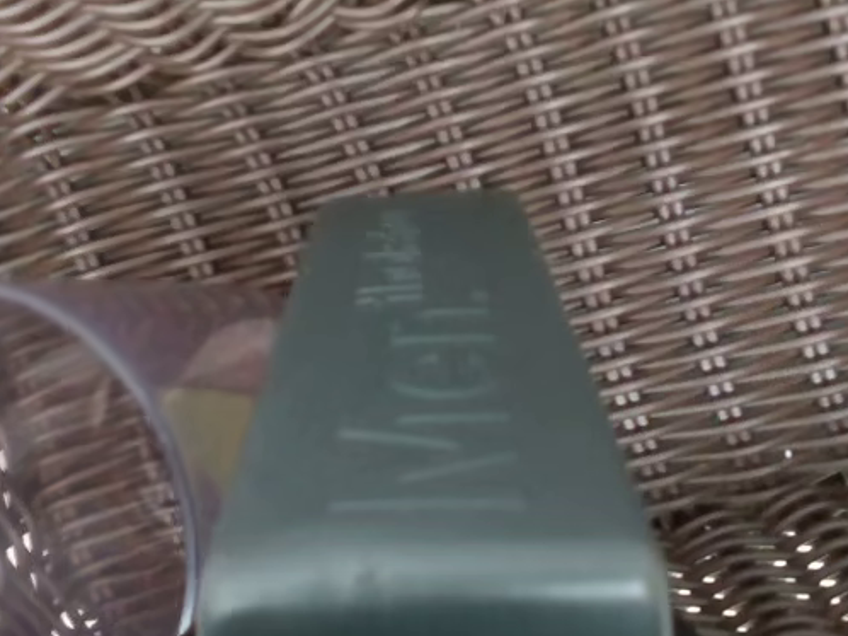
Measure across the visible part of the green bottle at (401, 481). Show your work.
True size ≈ 3.2 cm
Endpoints: (235, 481), (629, 481)
Size in pixels = 629 - 235 = 394 px
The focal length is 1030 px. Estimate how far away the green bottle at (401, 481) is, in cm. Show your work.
Depth = focal length × true size / size in pixels = 1030 × 3.2 / 394 = 8.4 cm
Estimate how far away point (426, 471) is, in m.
0.086
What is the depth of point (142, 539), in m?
0.238
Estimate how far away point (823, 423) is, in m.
0.231
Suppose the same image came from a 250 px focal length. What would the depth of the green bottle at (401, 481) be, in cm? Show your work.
Depth = focal length × true size / size in pixels = 250 × 3.2 / 394 = 2.0 cm
